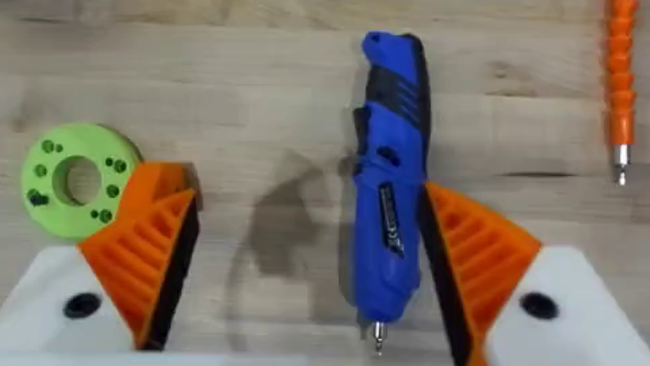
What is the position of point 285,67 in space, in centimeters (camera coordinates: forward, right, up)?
(38.3, -3.1, 9.0)

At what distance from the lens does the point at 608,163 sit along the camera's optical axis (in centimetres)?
38.6

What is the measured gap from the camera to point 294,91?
0.383m

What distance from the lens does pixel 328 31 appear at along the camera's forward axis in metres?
0.384

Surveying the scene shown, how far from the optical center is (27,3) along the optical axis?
1.248 feet

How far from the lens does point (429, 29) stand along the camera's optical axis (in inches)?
15.19

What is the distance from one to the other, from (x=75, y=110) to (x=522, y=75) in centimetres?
34.8

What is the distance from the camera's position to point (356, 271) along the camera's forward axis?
0.343 meters

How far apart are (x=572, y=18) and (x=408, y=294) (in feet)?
0.805

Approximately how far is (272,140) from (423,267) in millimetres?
150

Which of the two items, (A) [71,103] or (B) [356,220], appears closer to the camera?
(B) [356,220]

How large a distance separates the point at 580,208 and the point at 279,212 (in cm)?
22.7

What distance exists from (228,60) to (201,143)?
0.068m

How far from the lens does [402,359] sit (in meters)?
0.381

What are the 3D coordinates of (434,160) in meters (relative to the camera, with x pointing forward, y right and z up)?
(0.384, 0.083, 0.017)

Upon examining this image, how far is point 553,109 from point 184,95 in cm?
28.3

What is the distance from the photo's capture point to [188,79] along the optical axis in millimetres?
382

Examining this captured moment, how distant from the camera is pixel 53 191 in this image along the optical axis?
359 mm

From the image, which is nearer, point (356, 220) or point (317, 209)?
point (356, 220)

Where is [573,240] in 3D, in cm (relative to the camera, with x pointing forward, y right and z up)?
(38.4, 18.6, -4.3)

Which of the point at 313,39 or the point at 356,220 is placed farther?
the point at 313,39
